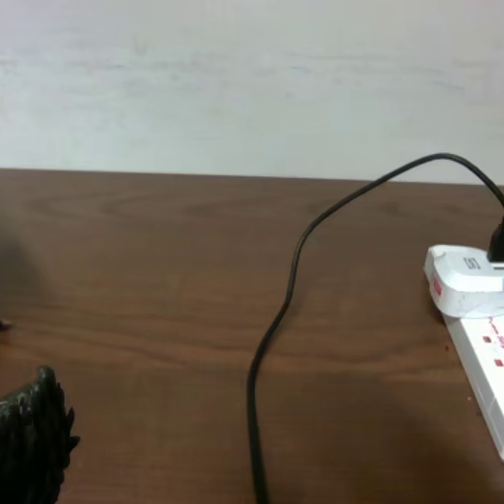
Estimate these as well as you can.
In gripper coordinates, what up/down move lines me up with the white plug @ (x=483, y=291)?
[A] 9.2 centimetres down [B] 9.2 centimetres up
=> [A]
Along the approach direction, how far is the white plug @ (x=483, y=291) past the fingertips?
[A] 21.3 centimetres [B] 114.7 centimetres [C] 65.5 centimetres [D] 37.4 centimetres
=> [A]
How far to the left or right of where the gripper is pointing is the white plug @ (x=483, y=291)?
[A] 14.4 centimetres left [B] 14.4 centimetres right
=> [B]
